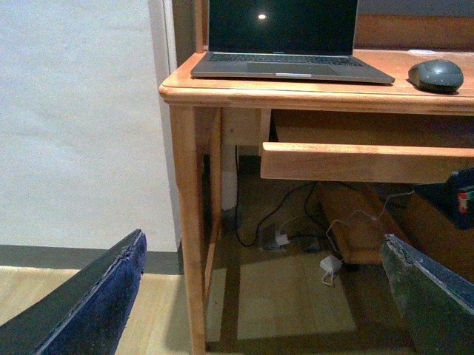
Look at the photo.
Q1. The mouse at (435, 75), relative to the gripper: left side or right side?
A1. Going by the photo, right.

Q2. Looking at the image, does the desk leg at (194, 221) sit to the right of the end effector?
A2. No.

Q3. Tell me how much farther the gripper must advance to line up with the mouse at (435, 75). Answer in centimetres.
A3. Estimated 34.9 cm.

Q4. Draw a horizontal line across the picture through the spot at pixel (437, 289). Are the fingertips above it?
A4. Yes.

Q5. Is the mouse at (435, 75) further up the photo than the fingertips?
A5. Yes.

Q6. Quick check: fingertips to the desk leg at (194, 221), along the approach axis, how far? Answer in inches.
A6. Approx. 13.8 in.

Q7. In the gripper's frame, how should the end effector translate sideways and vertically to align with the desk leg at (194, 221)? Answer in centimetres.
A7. You'd move 8.5 cm left and 26.1 cm down.

